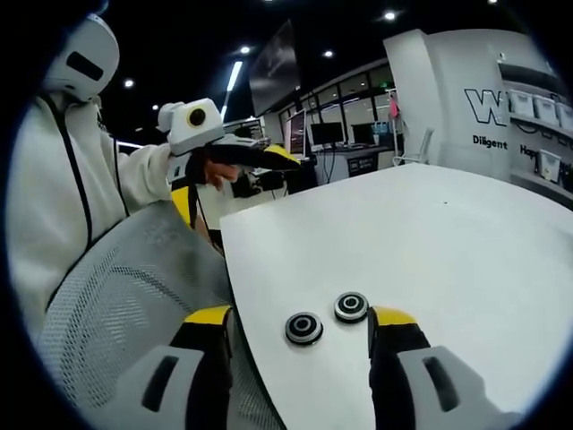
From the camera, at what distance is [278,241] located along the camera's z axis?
1.394 feet

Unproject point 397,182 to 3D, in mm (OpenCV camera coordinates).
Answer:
(416, -154, 673)

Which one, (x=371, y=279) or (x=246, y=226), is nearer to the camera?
(x=371, y=279)

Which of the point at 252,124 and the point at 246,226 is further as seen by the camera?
the point at 252,124

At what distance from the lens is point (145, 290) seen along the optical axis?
141 mm

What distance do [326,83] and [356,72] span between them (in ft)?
3.333

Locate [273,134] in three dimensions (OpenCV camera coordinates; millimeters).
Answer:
(-639, -2605, 5327)

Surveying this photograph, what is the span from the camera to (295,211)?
569 millimetres

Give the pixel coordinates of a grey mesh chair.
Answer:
(134, 269)

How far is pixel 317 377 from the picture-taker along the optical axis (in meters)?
0.142

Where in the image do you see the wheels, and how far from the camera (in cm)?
[303, 328], 18.8 cm

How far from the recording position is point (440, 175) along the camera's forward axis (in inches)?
27.16

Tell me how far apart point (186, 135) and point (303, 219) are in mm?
365

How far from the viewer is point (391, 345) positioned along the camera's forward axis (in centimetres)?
6.1

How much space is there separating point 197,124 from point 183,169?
62 millimetres

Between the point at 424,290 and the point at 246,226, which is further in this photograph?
the point at 246,226

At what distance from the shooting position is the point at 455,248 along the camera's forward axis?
25.8cm

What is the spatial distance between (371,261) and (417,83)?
2.712 metres

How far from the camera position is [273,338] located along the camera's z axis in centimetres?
20.0
